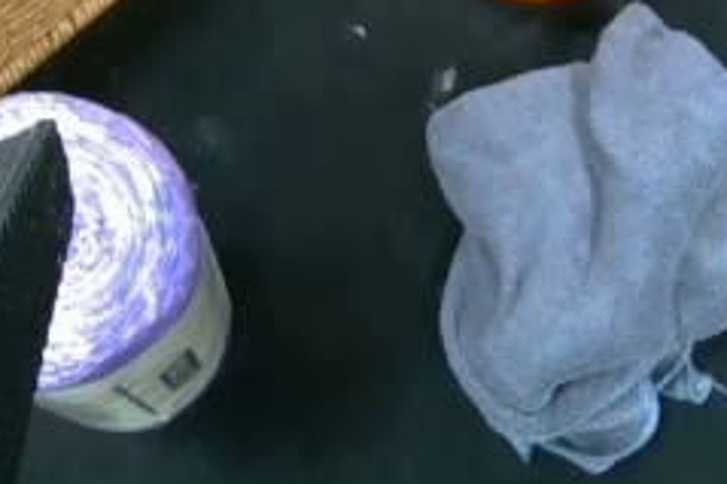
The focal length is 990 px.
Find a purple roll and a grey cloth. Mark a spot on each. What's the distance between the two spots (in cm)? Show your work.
Purple roll: pixel (138, 333), depth: about 19.8 cm
Grey cloth: pixel (591, 150), depth: about 27.9 cm
Offset across the image: about 11.8 cm
Depth offset = 27.9 - 19.8 = 8.1 cm
Total distance = sqrt(offset across the image^2 + depth offset^2) = sqrt(11.8^2 + 8.1^2) = 14.3 cm
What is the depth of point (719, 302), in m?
0.288
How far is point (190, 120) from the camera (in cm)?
32.5
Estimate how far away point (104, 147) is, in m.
0.200
